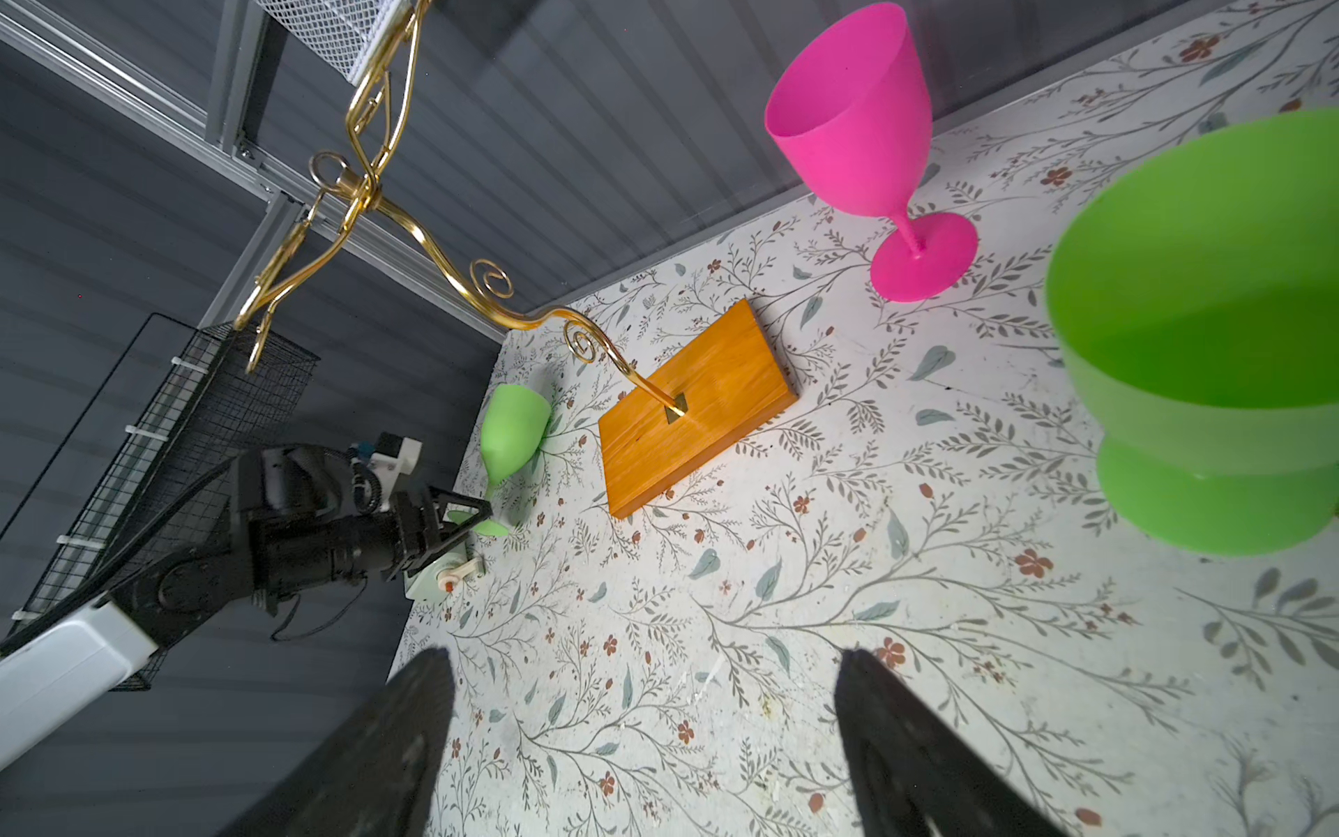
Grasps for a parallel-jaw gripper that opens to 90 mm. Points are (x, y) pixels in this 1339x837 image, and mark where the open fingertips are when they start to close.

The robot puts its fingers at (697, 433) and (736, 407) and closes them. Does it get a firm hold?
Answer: No

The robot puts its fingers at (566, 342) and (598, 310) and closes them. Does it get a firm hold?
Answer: Yes

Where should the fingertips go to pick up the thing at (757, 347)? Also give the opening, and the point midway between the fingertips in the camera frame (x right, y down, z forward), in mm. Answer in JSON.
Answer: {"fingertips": [[563, 351], [601, 315]], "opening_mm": 47, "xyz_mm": [-53, -58, 393]}

